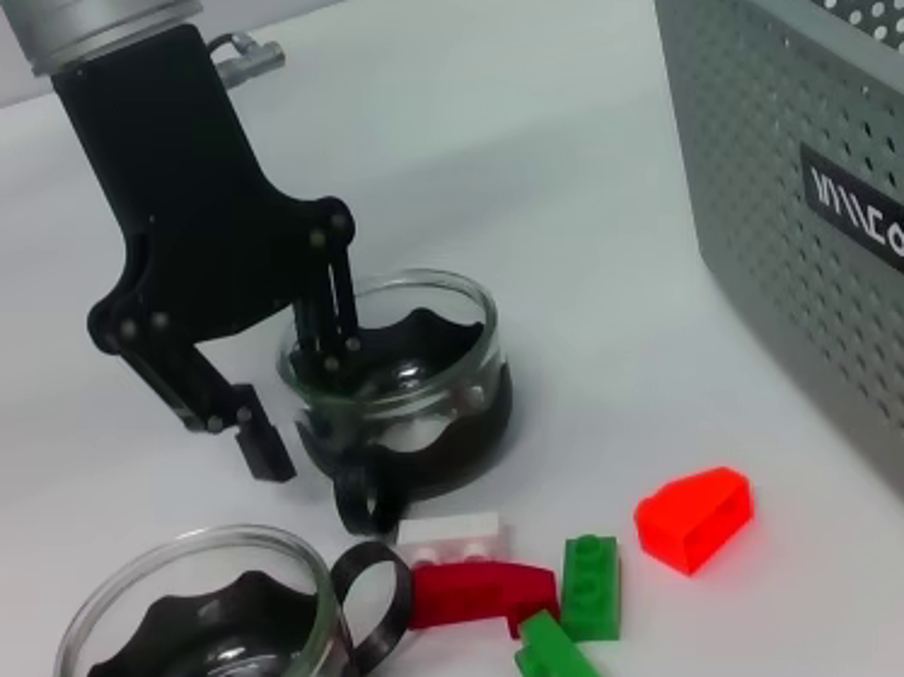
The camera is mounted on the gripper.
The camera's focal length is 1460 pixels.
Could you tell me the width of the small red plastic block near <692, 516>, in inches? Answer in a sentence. My estimate is 0.9 inches.
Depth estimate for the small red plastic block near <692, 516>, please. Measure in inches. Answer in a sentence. I'd say 17.6 inches.
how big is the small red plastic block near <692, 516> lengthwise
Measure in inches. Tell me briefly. Roughly 1.4 inches at its longest.
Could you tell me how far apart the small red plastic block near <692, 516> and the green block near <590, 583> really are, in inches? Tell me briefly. Around 1.5 inches.
